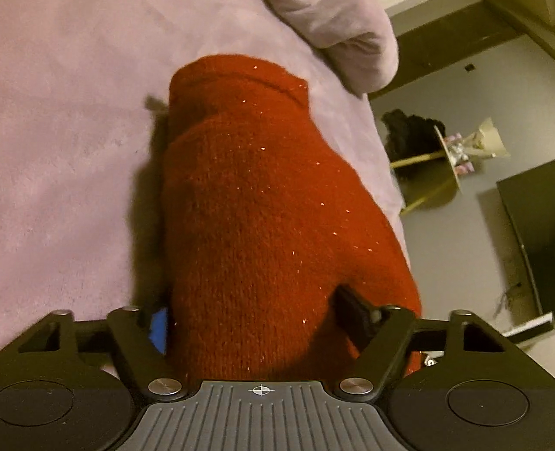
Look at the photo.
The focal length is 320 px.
Of the spot at (339, 239) and the spot at (521, 230), the camera is farther from the spot at (521, 230).
The spot at (484, 227) lies at roughly 179 centimetres from the camera.
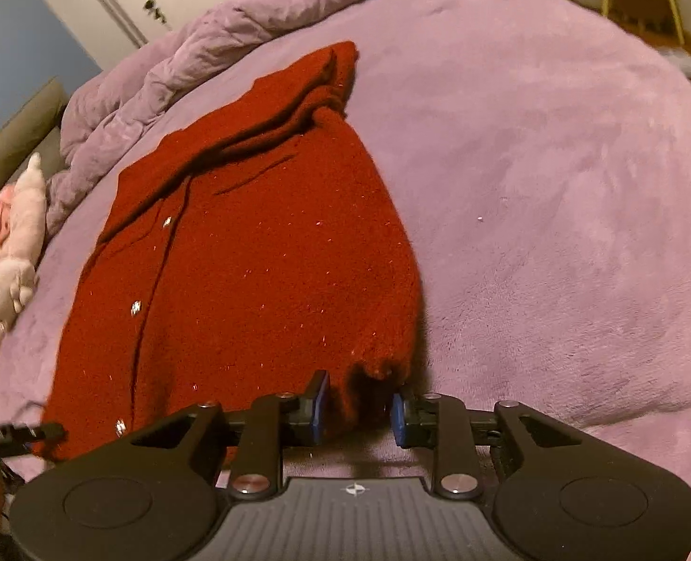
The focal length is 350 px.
Of the spot at (248, 353) and the spot at (566, 489), the camera is farther from the spot at (248, 353).
The spot at (448, 209) lies at roughly 20 centimetres from the camera.
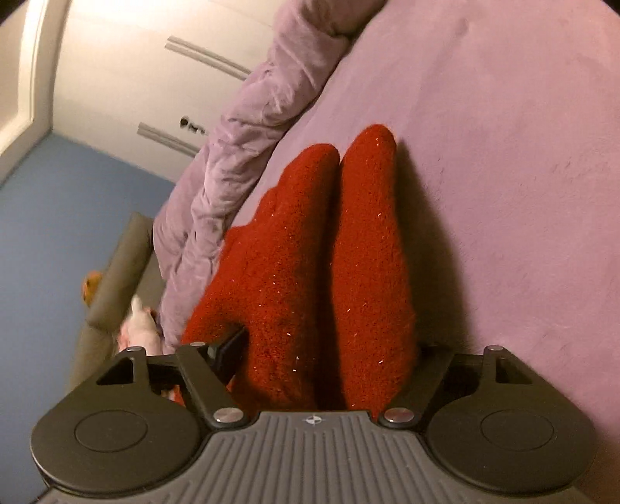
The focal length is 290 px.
Of the spot at (418, 306) and the spot at (210, 40), the camera is farther from the spot at (210, 40).
The spot at (559, 255) lies at roughly 7 centimetres from the camera.
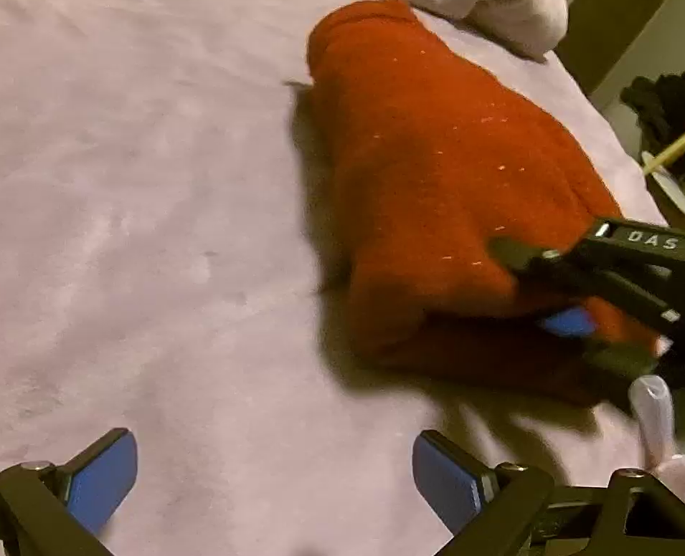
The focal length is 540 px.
Of the spot at (201, 83) and the spot at (569, 427), the camera is farther from the spot at (201, 83).
The spot at (59, 394) lies at roughly 18 centimetres from the camera.
